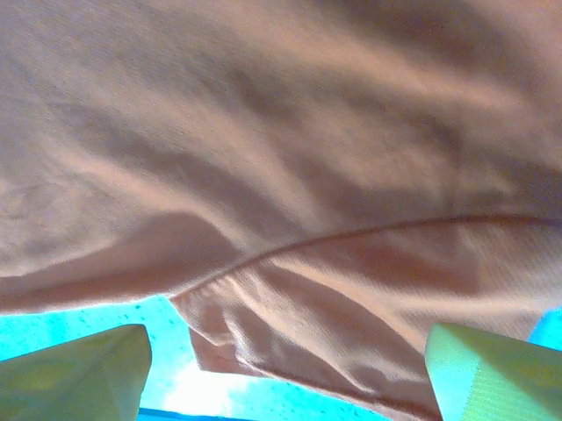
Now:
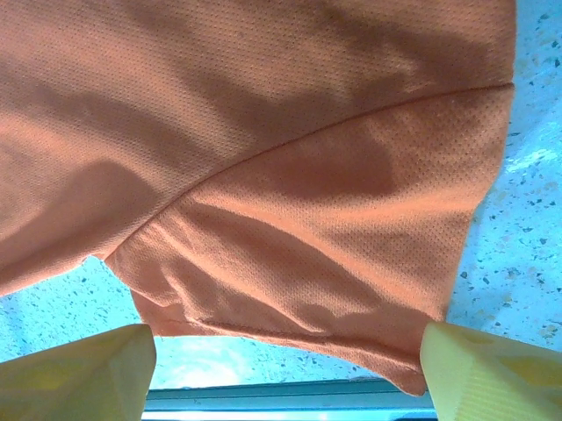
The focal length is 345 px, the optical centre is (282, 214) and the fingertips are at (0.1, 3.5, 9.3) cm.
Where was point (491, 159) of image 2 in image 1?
out of view
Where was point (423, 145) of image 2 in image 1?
[513, 259]
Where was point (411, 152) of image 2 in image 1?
[499, 263]
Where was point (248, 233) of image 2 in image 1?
[319, 299]
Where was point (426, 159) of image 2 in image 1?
[514, 271]
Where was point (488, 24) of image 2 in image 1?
out of view
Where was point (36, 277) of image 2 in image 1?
[97, 302]
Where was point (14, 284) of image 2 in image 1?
[74, 304]
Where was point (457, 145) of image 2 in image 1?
[547, 267]
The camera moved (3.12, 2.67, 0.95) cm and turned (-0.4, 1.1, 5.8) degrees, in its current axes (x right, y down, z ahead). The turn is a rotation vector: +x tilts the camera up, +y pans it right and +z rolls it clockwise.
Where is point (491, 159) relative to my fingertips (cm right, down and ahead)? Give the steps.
In image 1: out of view, so can't triangulate
Depth ~ 9.8 cm
Right of the camera = (x - centre x) * depth / focal length = (491 - 282) * 9.8 / 345 = 5.9 cm
Down from the camera = (y - centre y) * depth / focal length = (159 - 214) * 9.8 / 345 = -1.6 cm
Offset = (right, down, depth) - fingertips = (5.9, -1.6, 9.8) - (0.1, 3.5, 9.3) = (5.8, -5.1, 0.5) cm
Between the fingers? no
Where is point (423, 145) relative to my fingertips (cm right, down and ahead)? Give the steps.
In image 1: (513, 259)
Lens distortion: small
Without the rotation = (513, 259) rotated by (0.4, -1.1, -5.8) degrees = (507, 233)
Parallax in y = 233 - 145 = 88 px
Pixels from centre = 233 - 214 = 19 px
Depth = (focal length * move down - pixels from centre * move ahead) / parallax = (345 * 2.67 - 19 * 0.95) / 88 = (921.15 - 18.05) / 88 = 903.1 / 88 = 10.3 cm
Right of the camera = (x - centre x) * depth / focal length = (423 - 282) * 10.3 / 345 = 4.2 cm
Down from the camera = (y - centre y) * depth / focal length = (145 - 214) * 10.3 / 345 = -2.1 cm
Offset = (right, down, depth) - fingertips = (4.2, -2.1, 10.3) - (0.1, 3.5, 9.3) = (4.1, -5.6, 1.0) cm
Between the fingers? no
